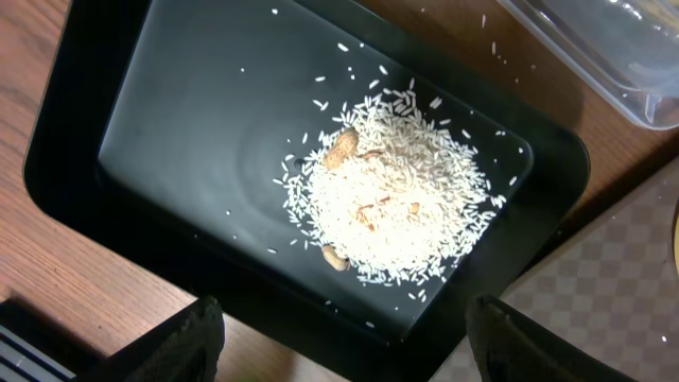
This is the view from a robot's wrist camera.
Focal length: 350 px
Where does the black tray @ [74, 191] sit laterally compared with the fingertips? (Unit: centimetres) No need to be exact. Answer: 17cm to the left.
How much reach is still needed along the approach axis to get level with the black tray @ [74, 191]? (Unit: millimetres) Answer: Approx. 128mm.
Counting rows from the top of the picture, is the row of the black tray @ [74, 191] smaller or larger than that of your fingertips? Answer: Smaller.
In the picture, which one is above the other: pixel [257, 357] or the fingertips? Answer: The fingertips.
